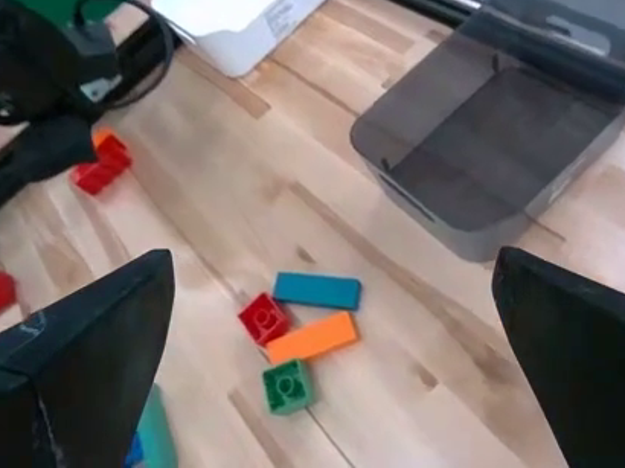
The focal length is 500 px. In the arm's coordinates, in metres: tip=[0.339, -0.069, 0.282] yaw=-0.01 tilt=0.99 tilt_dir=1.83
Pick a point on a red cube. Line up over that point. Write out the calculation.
Red cube: pixel (264, 317)
Going straight down, the gripper lands at: (474, 437)
Gap right in the picture ≈ -0.151 m
Gap up in the picture ≈ 0.094 m
Picture right, in the arm's axes = (cos(yaw), sin(yaw)) = (cos(-0.01), sin(-0.01)) = (1.000, -0.010)
Picture up, in the arm's axes = (-sin(yaw), cos(yaw)) = (0.010, 1.000)
Move = gap right × picture right + gap up × picture up = -0.151 × (1.000, -0.010) + 0.094 × (0.010, 1.000) = (-0.150, 0.096) m
New position = tip + move = (0.339, -0.069) + (-0.150, 0.096) = (0.189, 0.027) m
Length of the move = √((-0.150)² + 0.096²) = 0.178 m
Lined up to begin with (within 0.02 m)? 0.178 ≥ 0.02, so no
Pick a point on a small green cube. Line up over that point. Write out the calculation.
Small green cube: pixel (288, 384)
Going straight down, the gripper lands at: (474, 437)
Gap right in the picture ≈ -0.130 m
Gap up in the picture ≈ 0.041 m
Picture right, in the arm's axes = (cos(yaw), sin(yaw)) = (cos(-0.01), sin(-0.01)) = (1.000, -0.010)
Picture up, in the arm's axes = (-sin(yaw), cos(yaw)) = (0.010, 1.000)
Move = gap right × picture right + gap up × picture up = -0.130 × (1.000, -0.010) + 0.041 × (0.010, 1.000) = (-0.130, 0.042) m
New position = tip + move = (0.339, -0.069) + (-0.130, 0.042) = (0.209, -0.027) m
Length of the move = √((-0.130)² + 0.042²) = 0.137 m
Lined up to begin with (within 0.02 m)? 0.137 ≥ 0.02, so no
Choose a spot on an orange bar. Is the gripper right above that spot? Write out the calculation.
Orange bar: pixel (328, 333)
Going straight down, the gripper lands at: (474, 437)
Gap right in the picture ≈ -0.097 m
Gap up in the picture ≈ 0.077 m
Picture right, in the arm's axes = (cos(yaw), sin(yaw)) = (cos(-0.01), sin(-0.01)) = (1.000, -0.010)
Picture up, in the arm's axes = (-sin(yaw), cos(yaw)) = (0.010, 1.000)
Move = gap right × picture right + gap up × picture up = -0.097 × (1.000, -0.010) + 0.077 × (0.010, 1.000) = (-0.096, 0.078) m
New position = tip + move = (0.339, -0.069) + (-0.096, 0.078) = (0.243, 0.009) m
Length of the move = √((-0.096)² + 0.078²) = 0.124 m
Lined up (within 0.02 m)? 0.124 ≥ 0.02, so no
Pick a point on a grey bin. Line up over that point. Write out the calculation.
Grey bin: pixel (502, 116)
Going straight down, the gripper lands at: (474, 437)
Gap right in the picture ≈ 0.070 m
Gap up in the picture ≈ 0.259 m
Picture right, in the arm's axes = (cos(yaw), sin(yaw)) = (cos(-0.01), sin(-0.01)) = (1.000, -0.010)
Picture up, in the arm's axes = (-sin(yaw), cos(yaw)) = (0.010, 1.000)
Move = gap right × picture right + gap up × picture up = 0.070 × (1.000, -0.010) + 0.259 × (0.010, 1.000) = (0.073, 0.258) m
New position = tip + move = (0.339, -0.069) + (0.073, 0.258) = (0.412, 0.189) m
Length of the move = √(0.073² + 0.258²) = 0.268 m
Lined up to begin with (within 0.02 m)? 0.268 ≥ 0.02, so no
